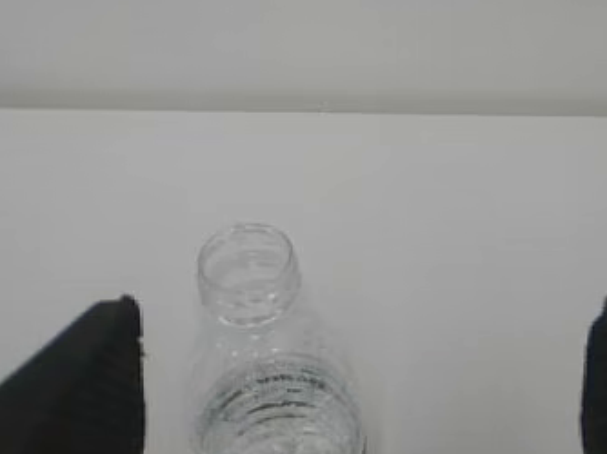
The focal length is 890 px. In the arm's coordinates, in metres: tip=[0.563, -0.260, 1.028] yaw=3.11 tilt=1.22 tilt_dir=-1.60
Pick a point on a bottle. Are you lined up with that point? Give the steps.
Bottle: pixel (273, 422)
Where the gripper would land if lowered vertically: below the picture
Gap right in the picture: about -0.024 m
Gap up in the picture: about 0.075 m
Picture right, in the arm's axes = (cos(yaw), sin(yaw)) = (cos(3.11), sin(3.11)) = (-1.000, 0.032)
Picture up, in the arm's axes = (-sin(yaw), cos(yaw)) = (-0.032, -1.000)
Move = gap right * picture right + gap up * picture up = -0.024 * (-1.000, 0.032) + 0.075 * (-0.032, -1.000) = (0.022, -0.076) m
New position = tip + move = (0.563, -0.260) + (0.022, -0.076) = (0.585, -0.336) m
Distance to move = sqrt(0.022^2 + (-0.076)^2) = 0.079 m
Lined up (within 0.02 m)? 0.079 >= 0.02, so no
